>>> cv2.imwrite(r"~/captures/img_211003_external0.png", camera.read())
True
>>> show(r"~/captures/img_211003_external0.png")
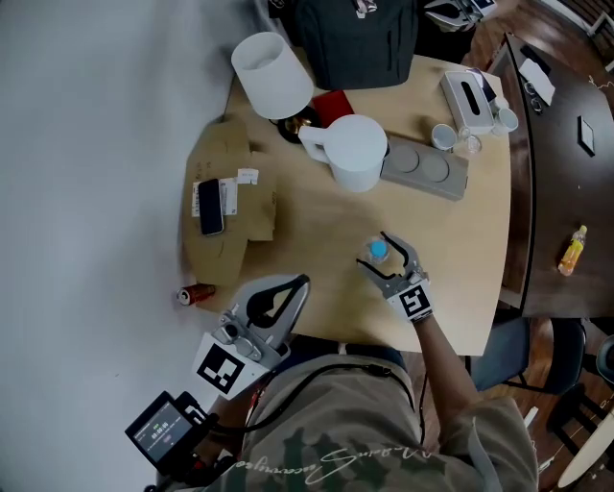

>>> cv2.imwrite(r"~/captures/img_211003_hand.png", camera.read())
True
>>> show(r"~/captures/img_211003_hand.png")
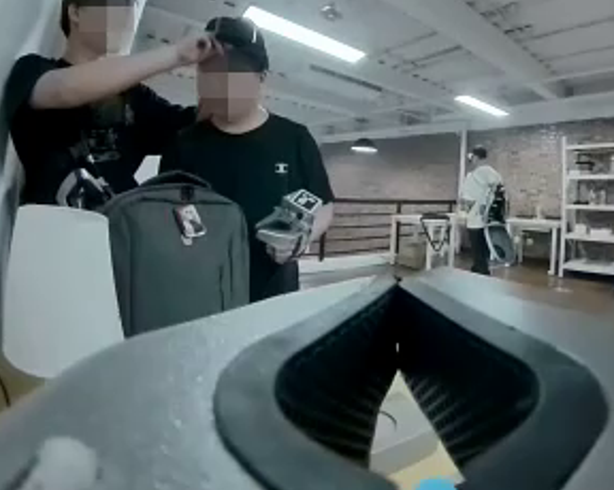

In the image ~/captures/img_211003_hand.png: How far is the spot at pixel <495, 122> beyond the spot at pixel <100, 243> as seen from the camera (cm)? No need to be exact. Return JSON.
{"answer_cm": 367}
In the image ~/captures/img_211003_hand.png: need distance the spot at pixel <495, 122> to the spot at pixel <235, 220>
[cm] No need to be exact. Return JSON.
{"answer_cm": 481}
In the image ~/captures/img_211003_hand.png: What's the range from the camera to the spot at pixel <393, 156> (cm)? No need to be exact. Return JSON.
{"answer_cm": 476}
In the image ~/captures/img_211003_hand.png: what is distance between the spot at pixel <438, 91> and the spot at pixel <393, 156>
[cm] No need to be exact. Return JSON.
{"answer_cm": 126}
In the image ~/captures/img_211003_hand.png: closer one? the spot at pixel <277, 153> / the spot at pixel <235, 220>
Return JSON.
{"answer": "spot at pixel <235, 220>"}
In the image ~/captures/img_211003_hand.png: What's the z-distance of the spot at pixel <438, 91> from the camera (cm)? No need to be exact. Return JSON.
{"answer_cm": 407}
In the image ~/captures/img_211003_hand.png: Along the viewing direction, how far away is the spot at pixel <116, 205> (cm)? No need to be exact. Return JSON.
{"answer_cm": 55}
